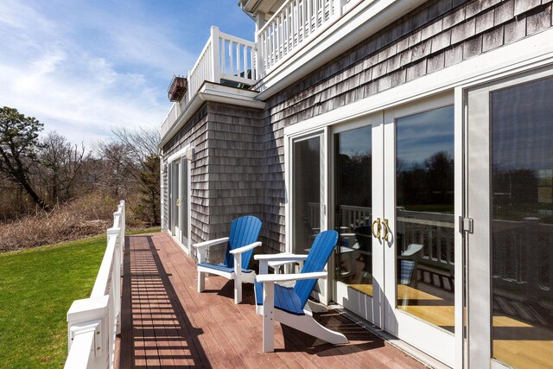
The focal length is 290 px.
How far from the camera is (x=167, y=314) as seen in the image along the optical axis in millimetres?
3066

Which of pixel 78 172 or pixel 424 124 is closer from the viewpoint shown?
pixel 424 124

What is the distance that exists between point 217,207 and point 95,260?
11.1ft

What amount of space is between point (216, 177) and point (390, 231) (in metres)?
2.80

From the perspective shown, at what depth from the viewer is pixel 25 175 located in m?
13.8

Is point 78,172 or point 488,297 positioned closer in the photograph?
point 488,297

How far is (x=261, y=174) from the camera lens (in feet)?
15.7

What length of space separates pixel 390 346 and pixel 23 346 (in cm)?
340

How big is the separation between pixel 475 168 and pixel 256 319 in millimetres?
2345

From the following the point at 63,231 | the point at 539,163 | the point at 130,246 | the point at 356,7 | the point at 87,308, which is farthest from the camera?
the point at 63,231

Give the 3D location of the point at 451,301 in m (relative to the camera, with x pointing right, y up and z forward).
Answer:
(1.27, -0.85, 2.07)

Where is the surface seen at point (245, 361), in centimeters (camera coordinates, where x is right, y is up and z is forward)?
(-23, -135, 218)

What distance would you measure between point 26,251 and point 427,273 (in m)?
9.49

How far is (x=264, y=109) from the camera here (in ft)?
15.4

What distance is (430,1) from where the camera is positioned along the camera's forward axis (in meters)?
2.16

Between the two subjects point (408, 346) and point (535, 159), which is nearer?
point (535, 159)

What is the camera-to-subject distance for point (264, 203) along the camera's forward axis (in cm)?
470

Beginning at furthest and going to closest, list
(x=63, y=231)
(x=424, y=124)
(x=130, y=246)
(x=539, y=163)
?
1. (x=63, y=231)
2. (x=130, y=246)
3. (x=424, y=124)
4. (x=539, y=163)

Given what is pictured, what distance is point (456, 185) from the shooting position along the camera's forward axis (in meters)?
1.97

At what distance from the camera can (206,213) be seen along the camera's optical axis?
447 cm

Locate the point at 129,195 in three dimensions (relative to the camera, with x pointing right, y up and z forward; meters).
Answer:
(-7.57, -0.58, 14.65)

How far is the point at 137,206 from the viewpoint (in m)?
11.6

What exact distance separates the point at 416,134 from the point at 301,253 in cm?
211
